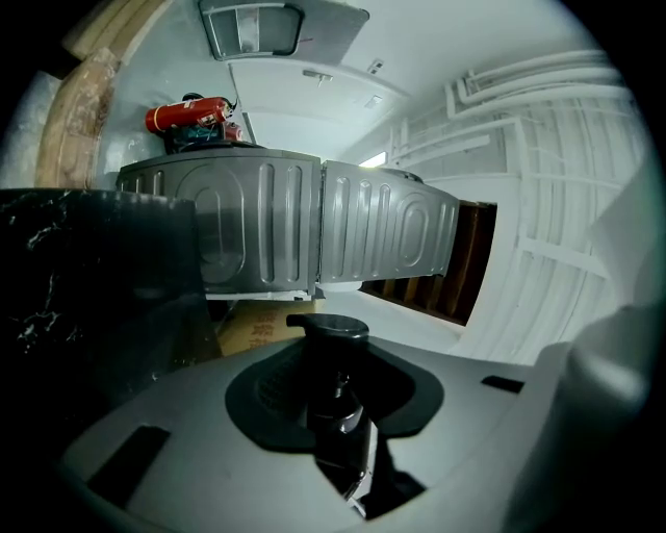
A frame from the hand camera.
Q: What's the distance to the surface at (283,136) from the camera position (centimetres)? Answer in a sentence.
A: It's about 243 cm away.
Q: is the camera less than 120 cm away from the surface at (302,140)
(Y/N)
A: N.
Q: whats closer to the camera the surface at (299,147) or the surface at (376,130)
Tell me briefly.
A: The surface at (376,130), it seems.
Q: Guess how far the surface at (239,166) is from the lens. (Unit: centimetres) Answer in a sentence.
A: The camera is 42 cm from the surface at (239,166).
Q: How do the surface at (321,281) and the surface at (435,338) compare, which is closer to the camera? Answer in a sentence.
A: That's the surface at (321,281).
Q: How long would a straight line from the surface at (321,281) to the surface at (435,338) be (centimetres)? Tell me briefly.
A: Best guess: 151 cm.
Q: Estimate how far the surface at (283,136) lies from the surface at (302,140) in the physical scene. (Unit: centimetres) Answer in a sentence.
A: They're about 37 cm apart.
